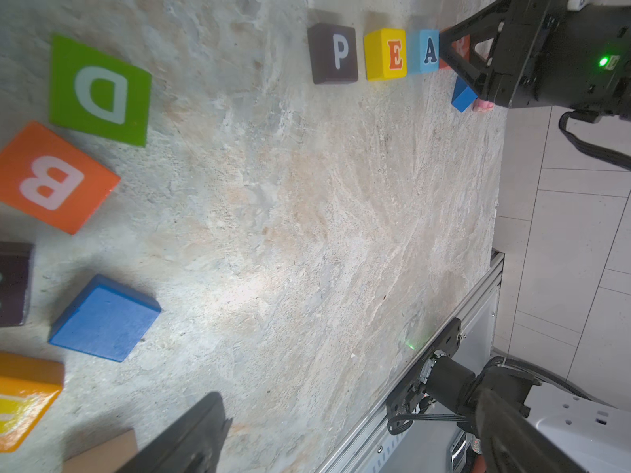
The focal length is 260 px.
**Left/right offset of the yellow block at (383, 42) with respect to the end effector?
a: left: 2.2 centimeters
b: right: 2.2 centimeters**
b

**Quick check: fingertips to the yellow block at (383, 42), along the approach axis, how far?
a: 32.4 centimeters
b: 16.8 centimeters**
b

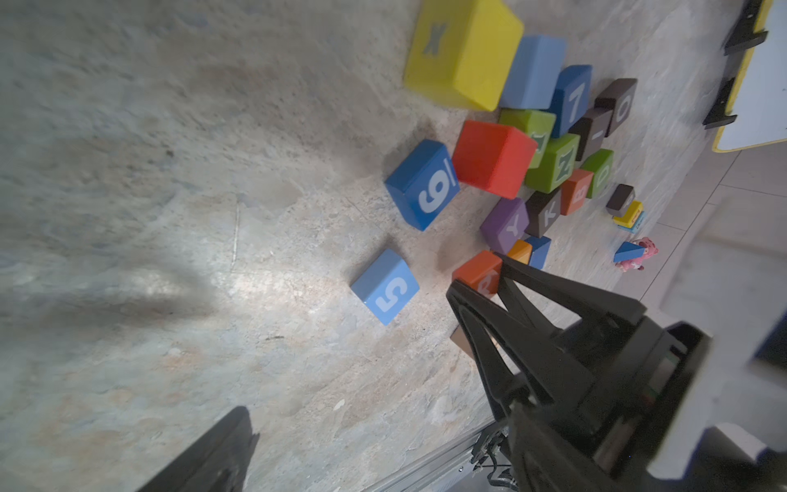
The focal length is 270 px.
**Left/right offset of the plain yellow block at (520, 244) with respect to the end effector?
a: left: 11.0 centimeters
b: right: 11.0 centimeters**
b

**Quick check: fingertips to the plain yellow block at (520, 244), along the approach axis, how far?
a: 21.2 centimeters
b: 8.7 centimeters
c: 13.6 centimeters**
c

